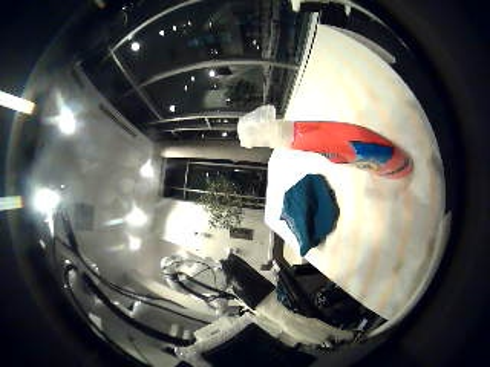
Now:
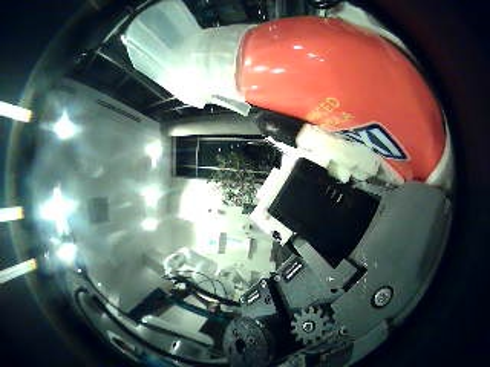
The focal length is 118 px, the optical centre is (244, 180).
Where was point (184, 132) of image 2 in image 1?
[175, 154]
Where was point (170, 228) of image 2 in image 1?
[155, 249]
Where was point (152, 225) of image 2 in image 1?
[136, 243]
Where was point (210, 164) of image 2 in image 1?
[199, 187]
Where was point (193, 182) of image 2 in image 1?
[181, 204]
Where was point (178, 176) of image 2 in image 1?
[166, 197]
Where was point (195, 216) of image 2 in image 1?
[181, 239]
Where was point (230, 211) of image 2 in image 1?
[217, 235]
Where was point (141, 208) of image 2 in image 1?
[127, 224]
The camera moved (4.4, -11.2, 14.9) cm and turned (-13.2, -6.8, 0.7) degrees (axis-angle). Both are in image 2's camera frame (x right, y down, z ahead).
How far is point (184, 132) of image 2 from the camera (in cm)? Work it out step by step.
Match in image 1: (175, 154)
Lens distortion: too large to triangulate
Estimated depth ≈ 285.4 cm
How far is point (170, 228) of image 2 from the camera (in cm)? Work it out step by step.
Match in image 1: (155, 249)
Lens distortion: too large to triangulate
Estimated depth ≈ 382.1 cm
